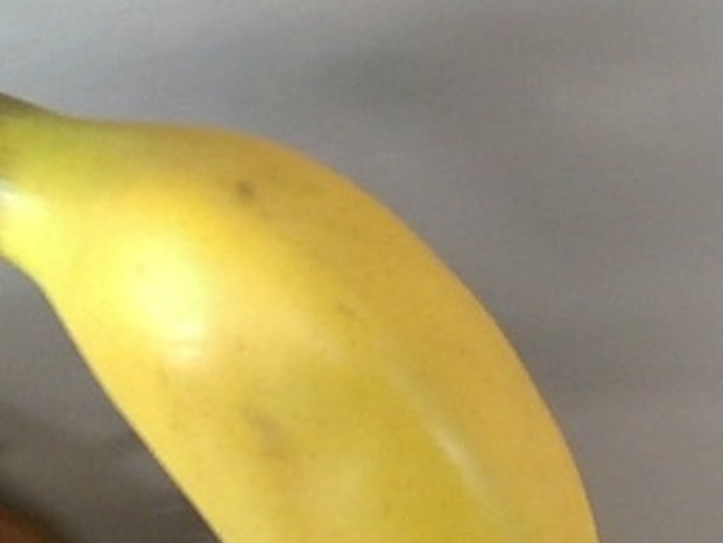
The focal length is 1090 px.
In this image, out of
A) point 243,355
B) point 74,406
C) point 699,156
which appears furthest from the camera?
point 74,406

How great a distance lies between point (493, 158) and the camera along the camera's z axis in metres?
0.33

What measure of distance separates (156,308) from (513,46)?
222 mm

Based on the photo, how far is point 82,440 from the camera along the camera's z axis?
1.378ft

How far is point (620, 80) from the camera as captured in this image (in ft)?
1.02

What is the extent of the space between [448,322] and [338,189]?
21mm

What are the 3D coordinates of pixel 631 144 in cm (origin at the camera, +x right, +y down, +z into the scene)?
(8.0, -3.8, 31.6)

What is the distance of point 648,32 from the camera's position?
0.30m

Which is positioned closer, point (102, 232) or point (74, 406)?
point (102, 232)

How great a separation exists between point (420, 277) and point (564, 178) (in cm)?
21.3

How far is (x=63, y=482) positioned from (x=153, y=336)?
1.082ft

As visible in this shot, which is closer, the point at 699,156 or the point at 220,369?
the point at 220,369

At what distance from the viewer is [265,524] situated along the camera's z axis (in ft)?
0.40

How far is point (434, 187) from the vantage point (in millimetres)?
342

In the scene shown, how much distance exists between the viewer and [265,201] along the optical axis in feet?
0.40

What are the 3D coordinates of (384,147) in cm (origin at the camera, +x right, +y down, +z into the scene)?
(0.8, -3.9, 34.4)

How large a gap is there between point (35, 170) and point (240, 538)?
0.161 feet

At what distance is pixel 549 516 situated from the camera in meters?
0.12

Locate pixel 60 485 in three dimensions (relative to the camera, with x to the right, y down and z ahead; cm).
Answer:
(-11.0, 8.0, 43.0)

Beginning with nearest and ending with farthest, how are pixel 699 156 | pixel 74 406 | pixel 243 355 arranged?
pixel 243 355
pixel 699 156
pixel 74 406

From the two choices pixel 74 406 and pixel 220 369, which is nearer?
pixel 220 369

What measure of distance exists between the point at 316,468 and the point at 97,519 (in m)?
0.34

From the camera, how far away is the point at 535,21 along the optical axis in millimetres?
315
